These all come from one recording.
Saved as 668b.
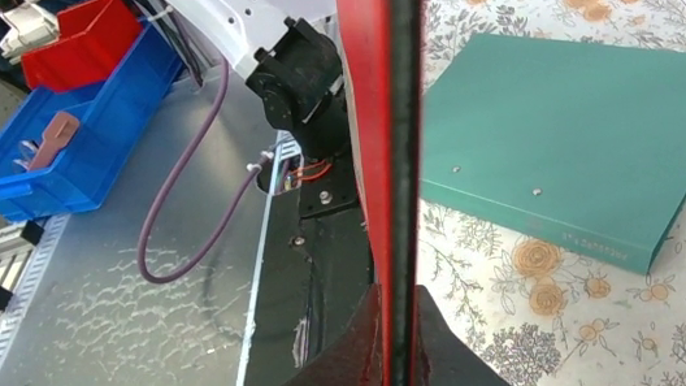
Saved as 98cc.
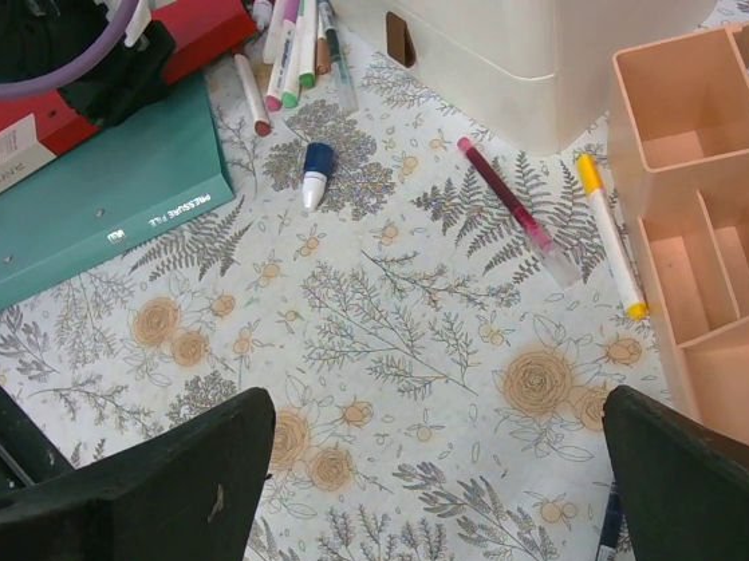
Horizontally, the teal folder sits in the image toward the left.
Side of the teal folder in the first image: right.
